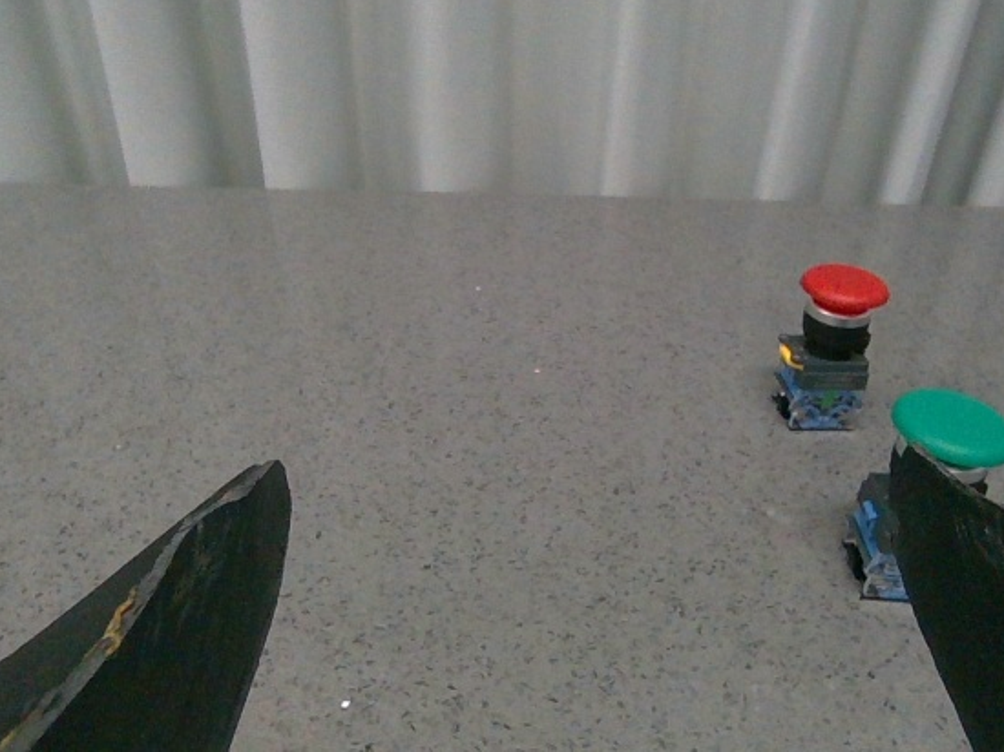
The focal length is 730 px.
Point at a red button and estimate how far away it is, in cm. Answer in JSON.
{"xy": [842, 291], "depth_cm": 32.6}
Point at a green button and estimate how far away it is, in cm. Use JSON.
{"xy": [953, 426], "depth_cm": 24.7}
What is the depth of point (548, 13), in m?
0.60
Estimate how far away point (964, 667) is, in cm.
8.5
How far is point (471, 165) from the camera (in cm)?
65.5
